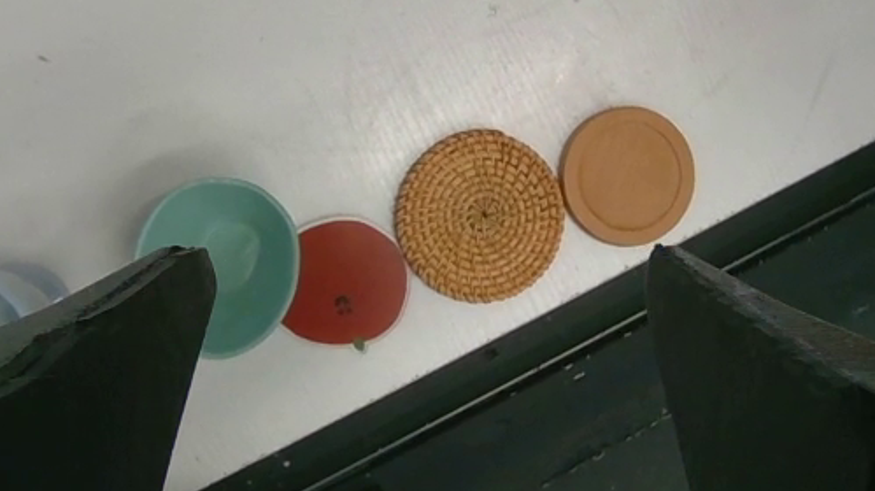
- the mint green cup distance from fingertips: 12.6 inches
